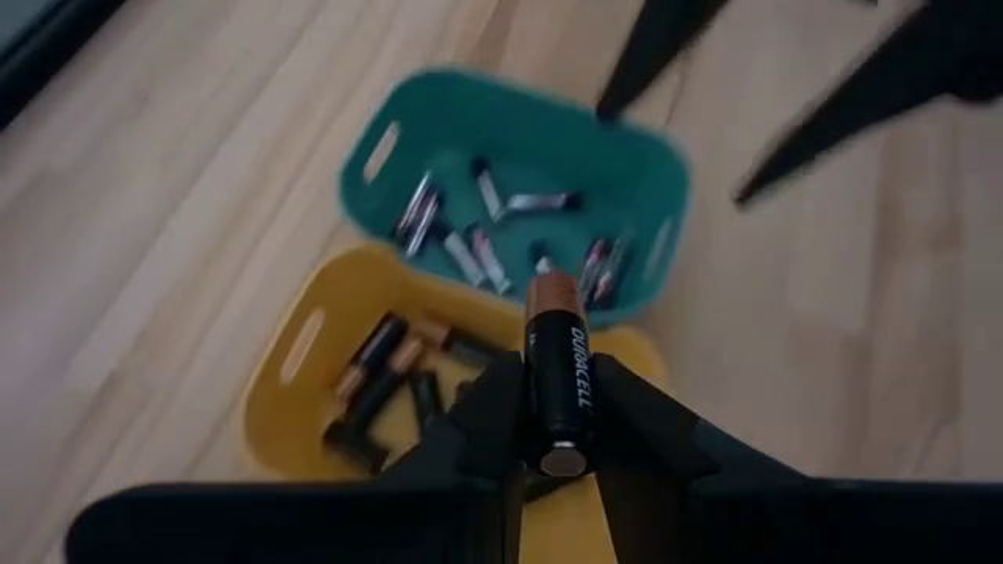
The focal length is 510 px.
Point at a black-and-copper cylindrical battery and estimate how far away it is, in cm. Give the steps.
Location: (558, 357)
Edge pixels: (530, 374), (591, 372)
Size in pixels = √((591 - 530)² + (374 - 372)²) = 61 px
Actual size ≈ 1.2 cm
Distance from the camera = focal length · actual size / size in pixels = 510 · 1.2 / 61 = 10.0 cm
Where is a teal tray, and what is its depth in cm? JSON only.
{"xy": [455, 116], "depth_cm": 28.1}
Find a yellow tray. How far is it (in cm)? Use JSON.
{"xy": [364, 287], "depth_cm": 23.7}
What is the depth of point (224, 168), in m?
0.304
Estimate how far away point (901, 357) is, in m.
0.268
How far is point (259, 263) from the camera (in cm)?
28.0
